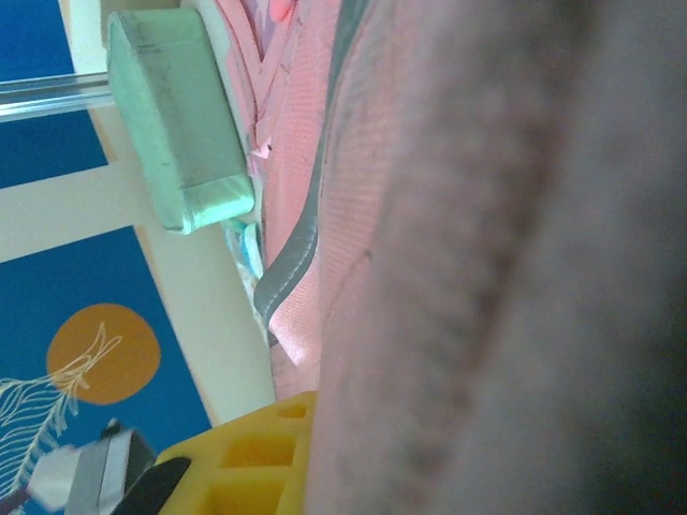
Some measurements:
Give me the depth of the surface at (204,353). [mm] About 753 mm from the camera.
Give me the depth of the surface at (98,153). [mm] About 704 mm from the camera.
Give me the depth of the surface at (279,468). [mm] About 61 mm from the camera.
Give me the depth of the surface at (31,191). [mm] About 658 mm from the camera.
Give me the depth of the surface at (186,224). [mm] About 508 mm from the camera.
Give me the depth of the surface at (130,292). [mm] About 709 mm from the camera.
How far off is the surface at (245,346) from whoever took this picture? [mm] Its depth is about 785 mm.
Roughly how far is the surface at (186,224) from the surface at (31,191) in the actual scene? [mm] 343 mm or so.
